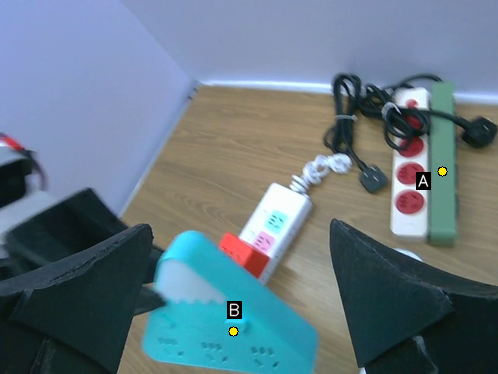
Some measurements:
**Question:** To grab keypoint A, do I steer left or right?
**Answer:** Right.

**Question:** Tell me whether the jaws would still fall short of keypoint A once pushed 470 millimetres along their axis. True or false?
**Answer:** False.

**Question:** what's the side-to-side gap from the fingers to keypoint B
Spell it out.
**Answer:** Six millimetres to the left.

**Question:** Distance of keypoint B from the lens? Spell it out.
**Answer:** Two hundred eleven millimetres.

